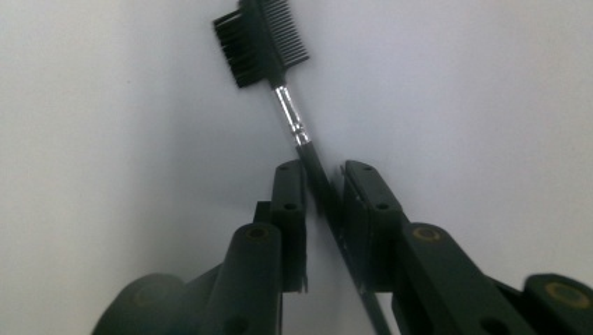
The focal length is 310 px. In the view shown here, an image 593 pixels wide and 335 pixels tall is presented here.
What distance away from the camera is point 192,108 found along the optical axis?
106mm

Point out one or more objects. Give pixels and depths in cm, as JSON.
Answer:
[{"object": "small black comb brush", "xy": [259, 42], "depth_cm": 9.7}]

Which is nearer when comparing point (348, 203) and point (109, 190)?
point (348, 203)

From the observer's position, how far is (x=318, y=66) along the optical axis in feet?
0.333

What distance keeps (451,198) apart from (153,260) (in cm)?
11.4

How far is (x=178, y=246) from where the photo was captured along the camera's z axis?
0.116 m

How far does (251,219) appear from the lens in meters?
0.112

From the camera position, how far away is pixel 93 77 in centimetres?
10.5

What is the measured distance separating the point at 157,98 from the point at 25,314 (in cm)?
10.7

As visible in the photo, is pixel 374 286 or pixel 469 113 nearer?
pixel 374 286

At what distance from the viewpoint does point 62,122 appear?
108 millimetres

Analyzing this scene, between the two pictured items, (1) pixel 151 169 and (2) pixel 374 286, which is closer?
(2) pixel 374 286

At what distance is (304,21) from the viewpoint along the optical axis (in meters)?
0.099

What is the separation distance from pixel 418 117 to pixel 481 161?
27 millimetres

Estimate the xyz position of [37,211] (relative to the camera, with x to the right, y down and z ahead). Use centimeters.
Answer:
(-9.9, 1.7, 11.5)

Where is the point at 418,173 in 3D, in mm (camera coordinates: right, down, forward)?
(43, 3, 107)

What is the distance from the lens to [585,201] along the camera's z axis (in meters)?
0.106

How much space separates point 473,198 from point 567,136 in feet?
0.120
